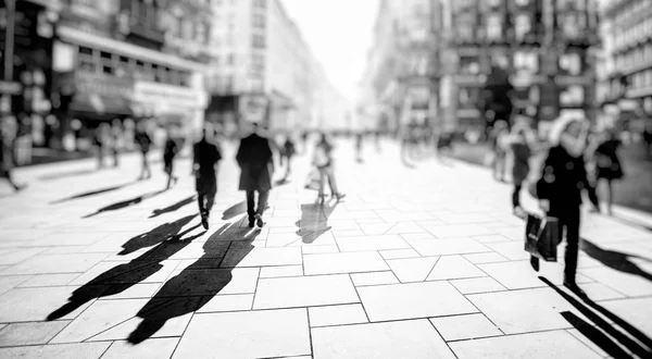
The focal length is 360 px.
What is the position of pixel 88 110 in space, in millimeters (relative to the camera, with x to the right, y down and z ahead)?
(-12605, -3663, 19141)

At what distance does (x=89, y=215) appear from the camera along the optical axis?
648cm

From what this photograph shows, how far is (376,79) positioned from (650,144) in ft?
199

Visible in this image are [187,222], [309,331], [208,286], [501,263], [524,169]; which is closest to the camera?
[309,331]

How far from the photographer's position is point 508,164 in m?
15.4

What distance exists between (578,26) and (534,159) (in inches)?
1358

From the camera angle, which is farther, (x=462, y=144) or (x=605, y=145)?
(x=462, y=144)

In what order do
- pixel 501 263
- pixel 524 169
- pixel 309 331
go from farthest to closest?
1. pixel 524 169
2. pixel 501 263
3. pixel 309 331

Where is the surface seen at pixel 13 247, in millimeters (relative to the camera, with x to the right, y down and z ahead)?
(-4119, 896, 4754)

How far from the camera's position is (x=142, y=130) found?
12.3 metres

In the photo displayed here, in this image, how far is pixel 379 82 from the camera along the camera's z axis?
226ft

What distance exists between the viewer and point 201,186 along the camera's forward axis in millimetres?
6023

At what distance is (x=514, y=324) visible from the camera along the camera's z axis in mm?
2959

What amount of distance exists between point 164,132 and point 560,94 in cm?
3948

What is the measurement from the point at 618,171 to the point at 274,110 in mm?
43362

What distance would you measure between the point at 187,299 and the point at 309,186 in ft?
14.5

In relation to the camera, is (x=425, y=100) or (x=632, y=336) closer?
(x=632, y=336)

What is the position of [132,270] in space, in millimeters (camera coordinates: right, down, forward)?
(-2152, 1007, 4000)

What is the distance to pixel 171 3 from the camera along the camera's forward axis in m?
24.5

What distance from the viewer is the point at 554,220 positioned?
3.68 m

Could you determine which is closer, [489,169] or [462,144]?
[489,169]

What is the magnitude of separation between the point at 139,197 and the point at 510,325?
26.2 feet

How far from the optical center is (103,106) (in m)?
19.5
